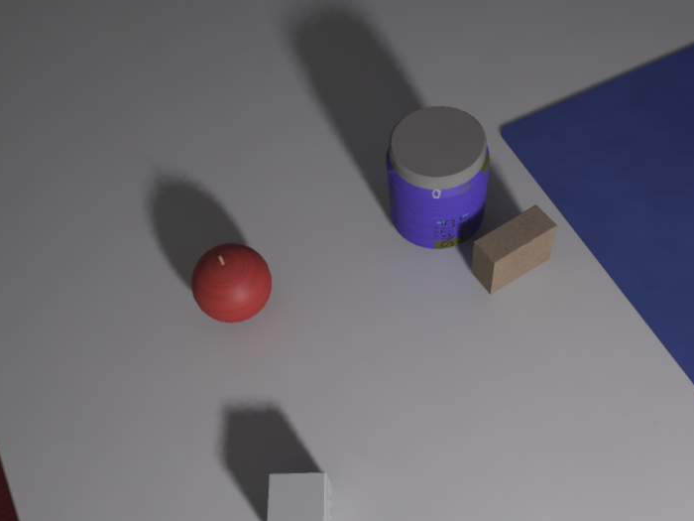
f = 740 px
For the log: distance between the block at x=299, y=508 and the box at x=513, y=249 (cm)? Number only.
25
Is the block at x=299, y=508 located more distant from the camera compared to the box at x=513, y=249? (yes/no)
no
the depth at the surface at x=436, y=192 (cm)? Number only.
58
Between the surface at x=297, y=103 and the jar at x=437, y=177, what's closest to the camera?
jar at x=437, y=177
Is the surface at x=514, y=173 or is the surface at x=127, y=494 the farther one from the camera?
surface at x=514, y=173
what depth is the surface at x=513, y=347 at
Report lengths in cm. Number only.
59
